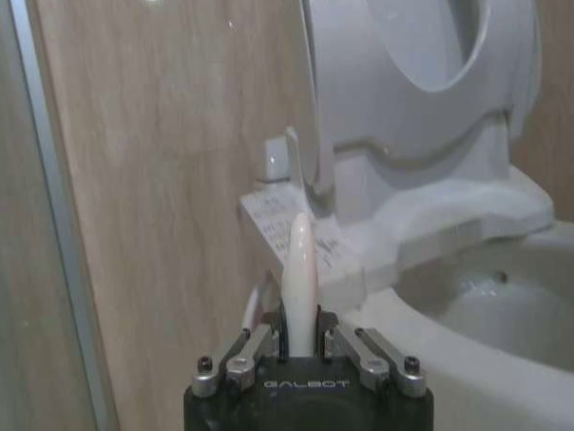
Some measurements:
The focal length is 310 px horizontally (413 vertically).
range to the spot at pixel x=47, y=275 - 57.0 cm.
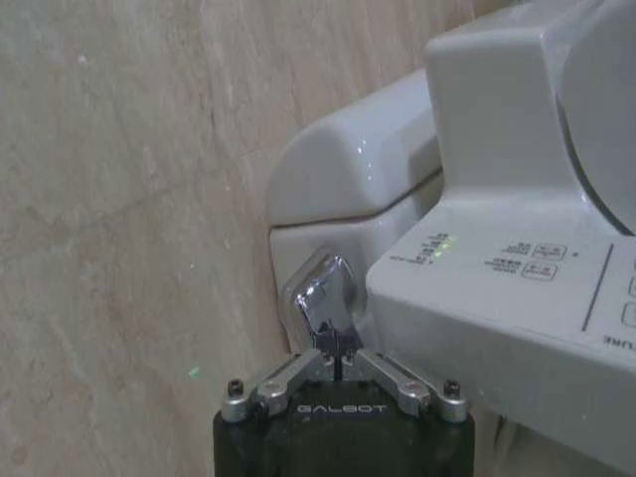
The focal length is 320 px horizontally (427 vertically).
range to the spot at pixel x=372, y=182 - 30.2 cm.
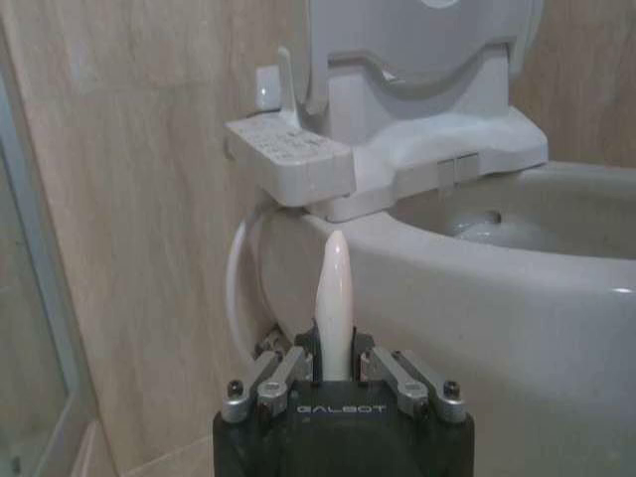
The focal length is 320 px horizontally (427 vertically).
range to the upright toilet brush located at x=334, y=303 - 18.6 cm.
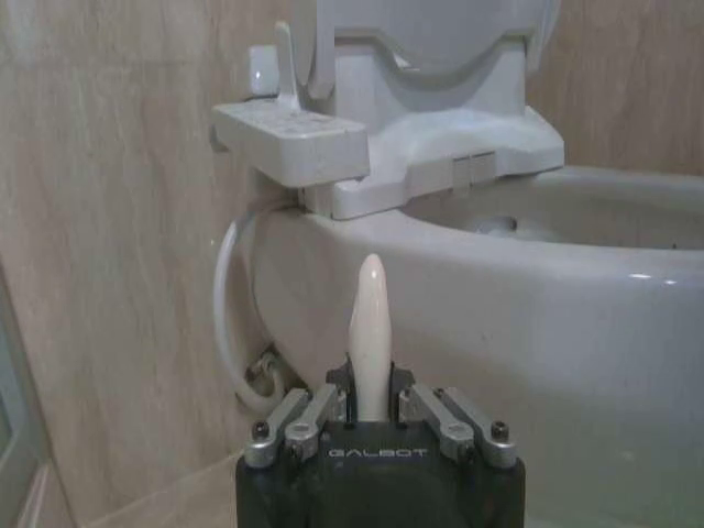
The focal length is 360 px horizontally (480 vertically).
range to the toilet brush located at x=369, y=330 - 18.7 cm.
